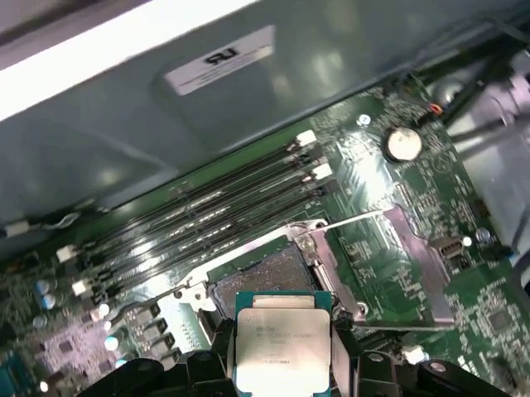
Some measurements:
> Which is the more faraway one, the cpu or the open square processor socket?
The open square processor socket.
> In three-dimensional space, how far apart are the open square processor socket at (265,277) and the cpu at (281,338)?
About 4.8 centimeters.
> Let's figure out how wide the round silver coin battery is.
About 2.3 centimeters.
